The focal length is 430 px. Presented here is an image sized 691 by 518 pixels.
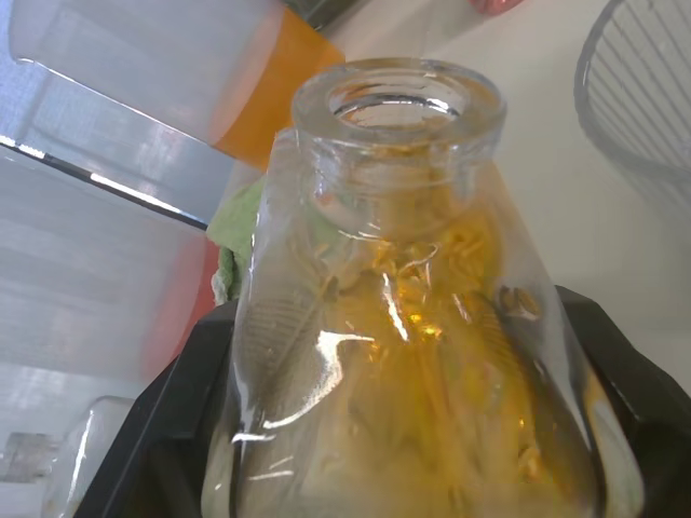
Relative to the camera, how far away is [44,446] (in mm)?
273

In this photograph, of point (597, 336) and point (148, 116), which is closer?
point (597, 336)

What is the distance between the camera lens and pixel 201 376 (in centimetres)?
6.4

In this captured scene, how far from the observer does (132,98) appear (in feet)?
1.233

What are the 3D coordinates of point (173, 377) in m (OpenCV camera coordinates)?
(-0.026, 0.018, 0.064)

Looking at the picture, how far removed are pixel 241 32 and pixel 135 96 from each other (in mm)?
109

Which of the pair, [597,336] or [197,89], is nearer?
[597,336]

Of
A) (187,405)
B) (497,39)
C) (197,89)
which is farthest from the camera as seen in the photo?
(197,89)

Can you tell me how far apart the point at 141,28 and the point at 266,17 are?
0.110 meters

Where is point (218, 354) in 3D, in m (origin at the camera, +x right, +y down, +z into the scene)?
(-0.020, 0.015, 0.067)

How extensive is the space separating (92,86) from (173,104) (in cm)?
6.8

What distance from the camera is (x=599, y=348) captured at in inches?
2.68

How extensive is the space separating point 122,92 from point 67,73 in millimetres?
45

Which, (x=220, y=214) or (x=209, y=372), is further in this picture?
(x=220, y=214)

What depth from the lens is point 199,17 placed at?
35.5 centimetres

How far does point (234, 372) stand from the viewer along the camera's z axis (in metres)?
0.065

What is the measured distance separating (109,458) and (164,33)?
0.372 meters

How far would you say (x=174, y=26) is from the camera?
34.7 centimetres

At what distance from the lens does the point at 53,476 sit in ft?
0.891

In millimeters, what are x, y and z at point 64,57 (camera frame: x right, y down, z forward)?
(-226, -160, 341)

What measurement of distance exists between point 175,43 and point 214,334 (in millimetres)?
359

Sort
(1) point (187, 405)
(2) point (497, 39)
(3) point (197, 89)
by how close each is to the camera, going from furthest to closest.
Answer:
1. (3) point (197, 89)
2. (2) point (497, 39)
3. (1) point (187, 405)

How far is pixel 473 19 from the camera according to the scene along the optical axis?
30.8 centimetres
